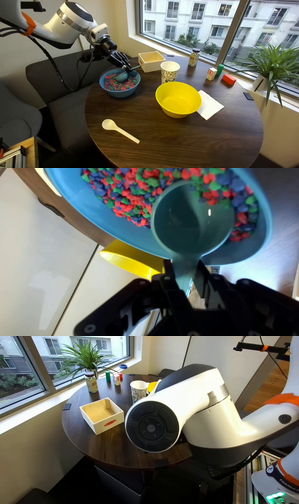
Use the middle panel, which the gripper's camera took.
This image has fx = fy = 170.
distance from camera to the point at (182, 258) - 5.6 inches
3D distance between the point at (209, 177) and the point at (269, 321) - 3.8 inches
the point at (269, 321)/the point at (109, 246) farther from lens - the point at (109, 246)
